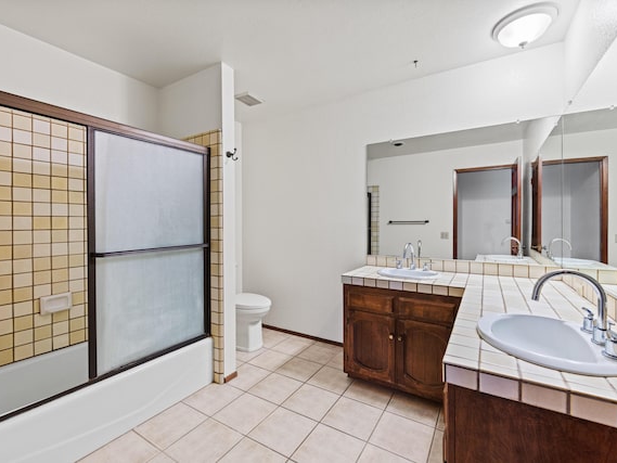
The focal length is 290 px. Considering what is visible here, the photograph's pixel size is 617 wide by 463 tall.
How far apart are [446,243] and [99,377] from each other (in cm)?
251

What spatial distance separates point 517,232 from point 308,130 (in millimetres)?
2091

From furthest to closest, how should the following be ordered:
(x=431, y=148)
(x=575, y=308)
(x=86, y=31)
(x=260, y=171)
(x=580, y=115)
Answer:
1. (x=260, y=171)
2. (x=431, y=148)
3. (x=86, y=31)
4. (x=580, y=115)
5. (x=575, y=308)

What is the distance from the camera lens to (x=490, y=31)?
1790 mm

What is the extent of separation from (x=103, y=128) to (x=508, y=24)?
94.5 inches

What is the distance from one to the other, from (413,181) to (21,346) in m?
3.05

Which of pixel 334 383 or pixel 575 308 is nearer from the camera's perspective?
pixel 575 308

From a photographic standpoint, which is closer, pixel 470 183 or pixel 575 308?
pixel 575 308

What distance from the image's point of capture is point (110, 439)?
166 cm

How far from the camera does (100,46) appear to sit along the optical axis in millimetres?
2066

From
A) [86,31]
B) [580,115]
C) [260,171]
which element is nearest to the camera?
[580,115]

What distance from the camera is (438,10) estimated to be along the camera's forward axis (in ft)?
5.34

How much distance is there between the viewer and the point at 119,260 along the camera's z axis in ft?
5.84

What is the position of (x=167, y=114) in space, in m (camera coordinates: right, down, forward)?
(-1.24, -1.03, 2.63)

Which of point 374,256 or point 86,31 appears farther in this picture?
point 374,256

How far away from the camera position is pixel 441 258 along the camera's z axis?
238cm

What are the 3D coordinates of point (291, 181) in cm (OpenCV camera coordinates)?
(-18, -54, 318)

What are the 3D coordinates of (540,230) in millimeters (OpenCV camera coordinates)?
(1543, -7, 1886)

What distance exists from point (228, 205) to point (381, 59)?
1.58m

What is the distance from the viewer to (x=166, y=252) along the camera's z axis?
2.02 metres

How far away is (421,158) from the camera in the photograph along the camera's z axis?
2.47 meters

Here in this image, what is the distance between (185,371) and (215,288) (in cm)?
59

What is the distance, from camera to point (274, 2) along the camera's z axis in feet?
5.30
